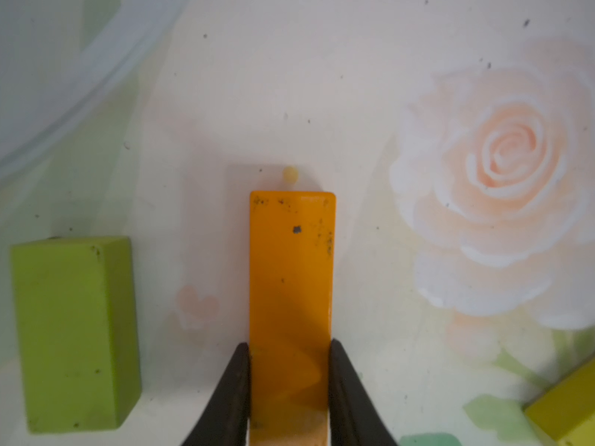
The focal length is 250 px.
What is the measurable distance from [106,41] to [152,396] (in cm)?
12.8

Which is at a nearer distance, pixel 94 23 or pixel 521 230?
pixel 94 23

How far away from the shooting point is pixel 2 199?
0.089 metres

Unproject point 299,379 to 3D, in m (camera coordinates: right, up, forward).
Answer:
(0.001, -0.053, 0.092)

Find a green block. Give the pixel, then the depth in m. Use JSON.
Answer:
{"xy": [73, 331], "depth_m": 0.084}

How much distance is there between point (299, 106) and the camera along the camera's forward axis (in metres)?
0.094

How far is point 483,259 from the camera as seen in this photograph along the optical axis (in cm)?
10.7

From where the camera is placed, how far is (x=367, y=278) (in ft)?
0.339

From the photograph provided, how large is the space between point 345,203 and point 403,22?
2.66 inches

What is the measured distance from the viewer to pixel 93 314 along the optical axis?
0.274 feet

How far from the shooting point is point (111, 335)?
0.085 meters

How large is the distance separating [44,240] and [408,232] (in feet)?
0.444

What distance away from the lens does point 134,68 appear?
8.8 cm

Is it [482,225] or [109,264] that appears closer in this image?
[109,264]

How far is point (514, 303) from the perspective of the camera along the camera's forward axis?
0.110 m

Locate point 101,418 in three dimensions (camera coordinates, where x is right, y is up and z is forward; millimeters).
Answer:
(-68, -64, 87)

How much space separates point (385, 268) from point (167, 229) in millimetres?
87
